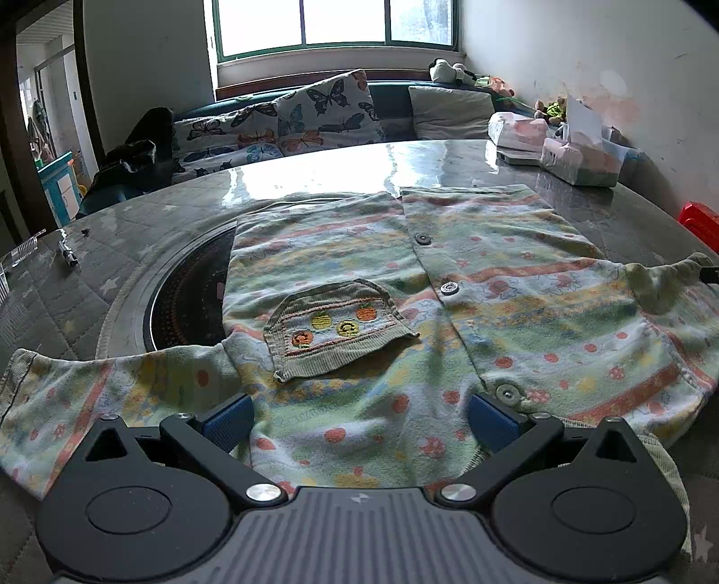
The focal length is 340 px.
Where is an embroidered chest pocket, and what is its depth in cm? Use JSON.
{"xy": [320, 329], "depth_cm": 20.0}
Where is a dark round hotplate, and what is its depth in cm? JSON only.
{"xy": [183, 313], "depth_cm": 22.6}
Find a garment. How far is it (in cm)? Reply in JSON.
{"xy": [360, 365], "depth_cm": 17.8}
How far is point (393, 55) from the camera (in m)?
2.106
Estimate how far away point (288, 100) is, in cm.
150.3
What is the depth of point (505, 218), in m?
0.300
